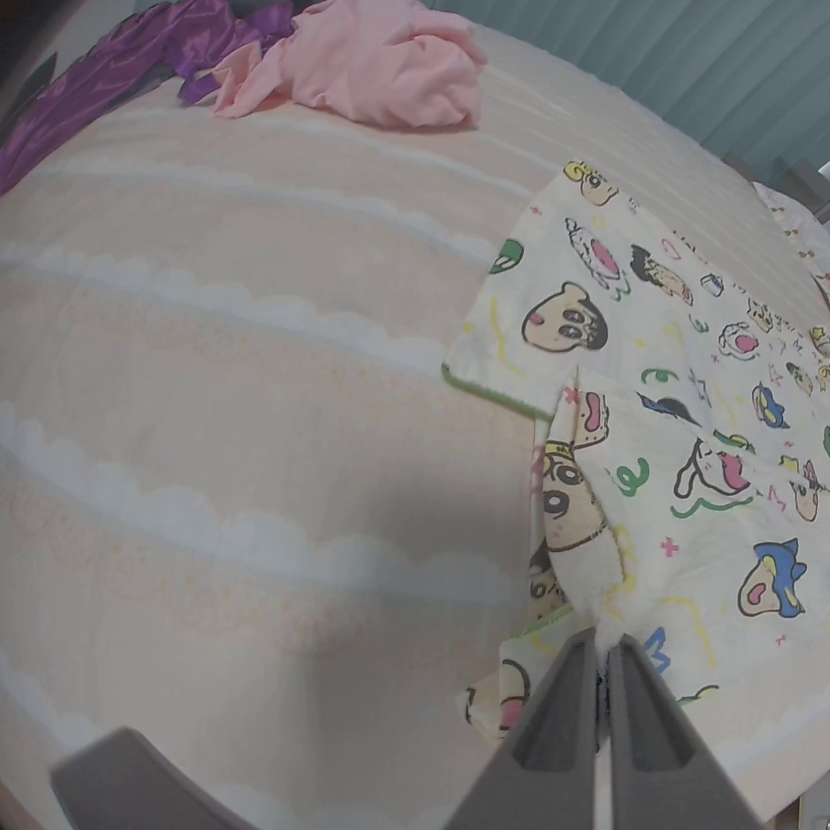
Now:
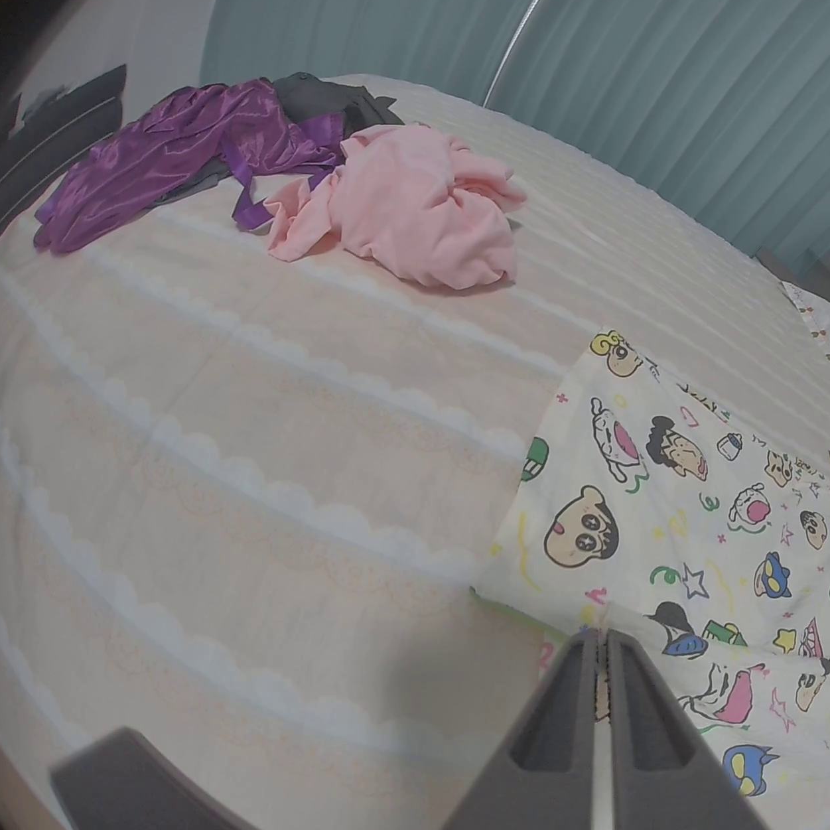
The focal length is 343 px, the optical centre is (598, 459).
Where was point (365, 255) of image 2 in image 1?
[317, 104]
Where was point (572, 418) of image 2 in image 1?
[547, 229]
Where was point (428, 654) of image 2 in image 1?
[385, 448]
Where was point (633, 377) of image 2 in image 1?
[609, 205]
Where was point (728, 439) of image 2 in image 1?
[710, 278]
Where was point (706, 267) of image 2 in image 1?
[674, 153]
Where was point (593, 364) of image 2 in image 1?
[566, 188]
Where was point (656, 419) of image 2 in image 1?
[634, 247]
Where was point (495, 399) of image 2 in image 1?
[462, 210]
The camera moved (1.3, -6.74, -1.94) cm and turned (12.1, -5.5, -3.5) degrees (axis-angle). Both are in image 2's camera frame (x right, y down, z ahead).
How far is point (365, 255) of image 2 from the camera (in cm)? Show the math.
Same point in image 1: (317, 104)
Lens distortion: too large to triangulate
Depth ≈ 20.7 cm
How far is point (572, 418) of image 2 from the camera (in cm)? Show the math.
Same point in image 1: (547, 229)
Lens distortion: too large to triangulate
Depth ≈ 22.6 cm
